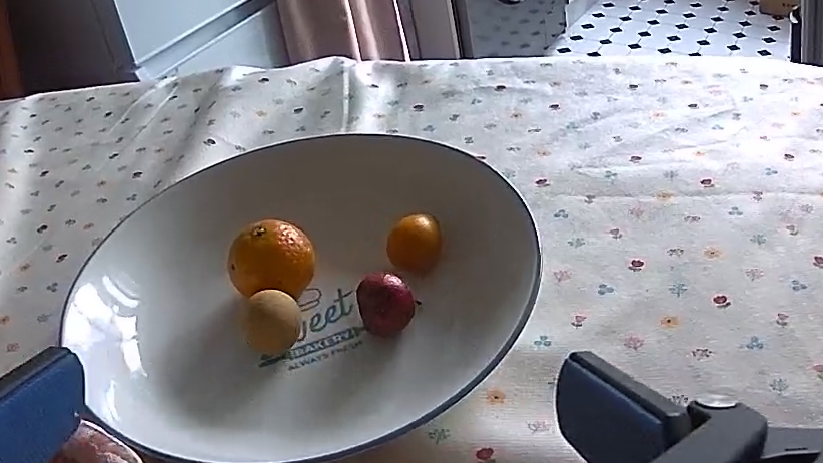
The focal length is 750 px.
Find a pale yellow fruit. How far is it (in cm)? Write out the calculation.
Location: (273, 320)
Endpoints: (271, 289), (271, 358)
Apparent size = 358 - 289 = 69 px
Actual size ≈ 3.1 cm
Depth = focal length · actual size / apparent size = 750 · 3.1 / 69 = 33.7 cm
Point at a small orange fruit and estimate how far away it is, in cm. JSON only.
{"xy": [415, 241], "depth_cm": 33.9}
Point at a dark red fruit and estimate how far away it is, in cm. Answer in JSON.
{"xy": [384, 303], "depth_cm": 31.0}
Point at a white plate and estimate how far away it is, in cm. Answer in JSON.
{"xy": [154, 387], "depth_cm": 30.8}
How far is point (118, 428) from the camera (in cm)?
25.8
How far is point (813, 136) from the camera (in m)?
0.36
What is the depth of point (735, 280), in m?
0.29
